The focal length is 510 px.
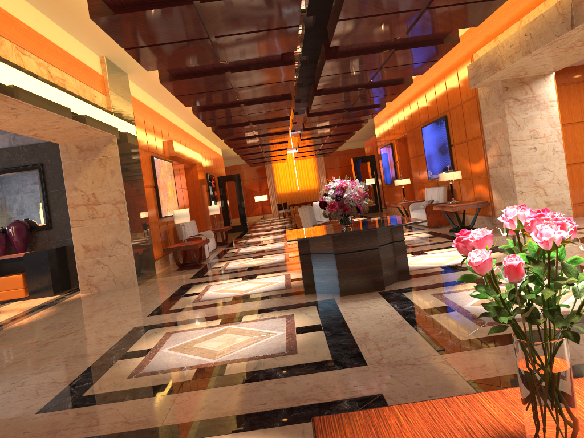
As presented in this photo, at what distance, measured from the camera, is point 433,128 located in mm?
12696

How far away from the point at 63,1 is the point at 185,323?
450 centimetres

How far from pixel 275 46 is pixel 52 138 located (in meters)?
4.21

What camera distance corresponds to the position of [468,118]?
10.5m

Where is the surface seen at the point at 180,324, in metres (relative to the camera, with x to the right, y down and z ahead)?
(-1.23, 1.38, 5.56)

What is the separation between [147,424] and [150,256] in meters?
7.44

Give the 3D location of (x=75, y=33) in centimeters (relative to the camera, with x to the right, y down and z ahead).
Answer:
(-335, -255, 783)

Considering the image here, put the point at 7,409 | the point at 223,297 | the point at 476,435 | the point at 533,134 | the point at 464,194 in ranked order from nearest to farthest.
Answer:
the point at 476,435, the point at 7,409, the point at 223,297, the point at 533,134, the point at 464,194

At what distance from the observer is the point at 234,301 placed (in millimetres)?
6436

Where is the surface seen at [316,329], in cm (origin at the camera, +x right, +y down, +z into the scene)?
(22, 118, 456)

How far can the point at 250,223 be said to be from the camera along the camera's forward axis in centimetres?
2831

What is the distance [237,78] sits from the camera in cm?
837

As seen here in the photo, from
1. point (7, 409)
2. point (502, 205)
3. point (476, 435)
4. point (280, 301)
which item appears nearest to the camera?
point (476, 435)

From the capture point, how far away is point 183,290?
7951mm

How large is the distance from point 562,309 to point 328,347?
1935 millimetres

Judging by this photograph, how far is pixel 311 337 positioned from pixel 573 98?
8.50 metres

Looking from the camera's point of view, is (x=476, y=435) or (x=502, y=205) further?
(x=502, y=205)

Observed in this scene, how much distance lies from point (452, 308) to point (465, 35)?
724cm

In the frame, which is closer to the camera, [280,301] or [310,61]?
[280,301]

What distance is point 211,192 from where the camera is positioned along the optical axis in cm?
2034

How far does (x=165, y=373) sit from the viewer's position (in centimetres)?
393

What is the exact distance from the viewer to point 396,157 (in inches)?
681

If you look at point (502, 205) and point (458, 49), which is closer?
point (502, 205)
